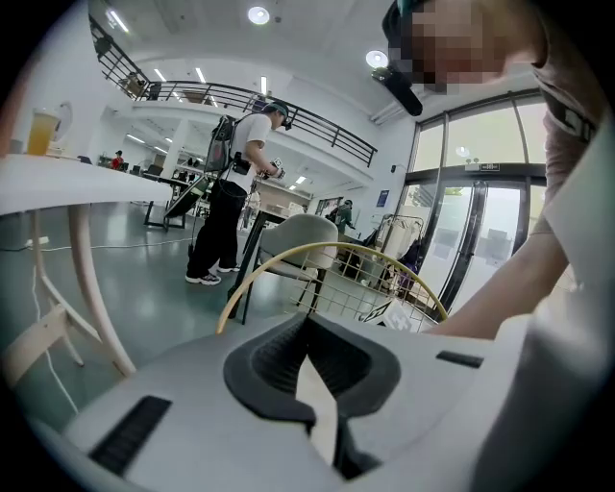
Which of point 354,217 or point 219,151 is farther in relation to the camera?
point 354,217

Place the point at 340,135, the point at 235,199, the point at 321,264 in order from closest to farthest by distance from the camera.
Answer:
1. the point at 321,264
2. the point at 235,199
3. the point at 340,135

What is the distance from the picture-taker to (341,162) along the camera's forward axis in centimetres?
364.9

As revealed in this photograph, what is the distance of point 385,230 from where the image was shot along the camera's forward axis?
316.4 centimetres

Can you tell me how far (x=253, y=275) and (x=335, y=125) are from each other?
16.045 feet

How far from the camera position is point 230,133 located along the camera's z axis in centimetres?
81.6

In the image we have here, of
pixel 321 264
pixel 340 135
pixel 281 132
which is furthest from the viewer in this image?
pixel 340 135

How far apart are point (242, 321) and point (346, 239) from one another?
328.2 cm

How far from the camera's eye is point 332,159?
11.720ft

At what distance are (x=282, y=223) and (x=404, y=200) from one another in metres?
3.655

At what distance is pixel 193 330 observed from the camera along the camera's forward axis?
2.093 ft

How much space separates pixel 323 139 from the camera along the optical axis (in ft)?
11.847

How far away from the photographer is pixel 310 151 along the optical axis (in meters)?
3.378

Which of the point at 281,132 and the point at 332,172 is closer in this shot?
the point at 281,132

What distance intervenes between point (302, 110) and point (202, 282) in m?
4.636

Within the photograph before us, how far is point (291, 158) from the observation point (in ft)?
13.036

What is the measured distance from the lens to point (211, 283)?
1.103m

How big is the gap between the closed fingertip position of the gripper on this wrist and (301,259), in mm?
648

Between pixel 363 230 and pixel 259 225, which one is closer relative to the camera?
pixel 259 225

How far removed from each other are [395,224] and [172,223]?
4.548 m

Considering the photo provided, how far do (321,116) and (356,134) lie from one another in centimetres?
126.4

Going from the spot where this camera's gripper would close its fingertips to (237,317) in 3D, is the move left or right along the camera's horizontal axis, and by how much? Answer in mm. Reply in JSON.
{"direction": "left", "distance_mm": 479}

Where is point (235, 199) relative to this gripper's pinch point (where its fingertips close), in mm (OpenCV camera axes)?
(-517, -372, 855)

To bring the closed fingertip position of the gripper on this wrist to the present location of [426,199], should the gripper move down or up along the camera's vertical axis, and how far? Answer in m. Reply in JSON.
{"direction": "up", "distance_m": 1.005}

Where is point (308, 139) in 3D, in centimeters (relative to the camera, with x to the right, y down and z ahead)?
(7.6, -263.7, 321.6)

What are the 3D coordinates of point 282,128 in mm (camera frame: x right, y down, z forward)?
(-567, -2844, 2990)

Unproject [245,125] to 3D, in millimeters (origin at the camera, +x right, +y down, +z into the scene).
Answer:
(-438, -855, 828)
